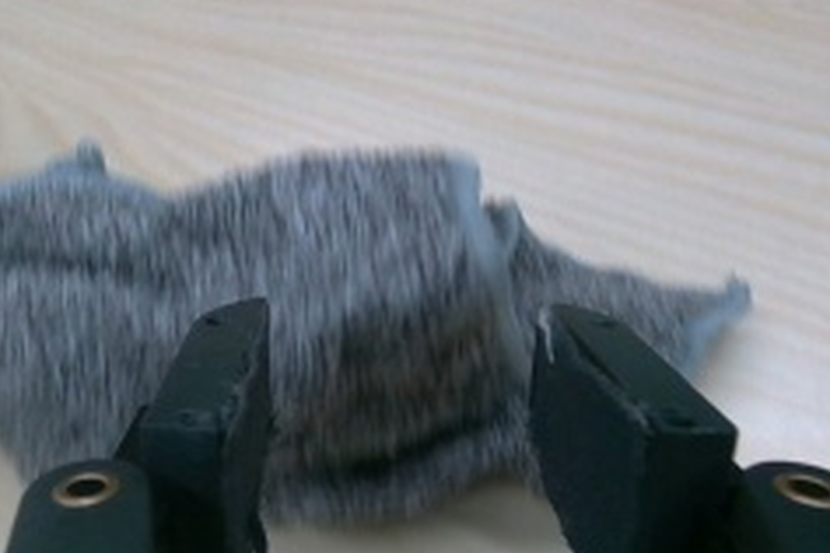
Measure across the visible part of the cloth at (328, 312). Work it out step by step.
Physical span ≈ 9.0 cm
Endpoints: (326, 523), (330, 152)
Apparent span = sqrt((330 - 326)^2 + (523 - 152)^2) = 371 px
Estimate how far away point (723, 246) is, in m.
0.223
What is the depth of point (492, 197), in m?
0.247
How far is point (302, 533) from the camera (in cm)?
19.4
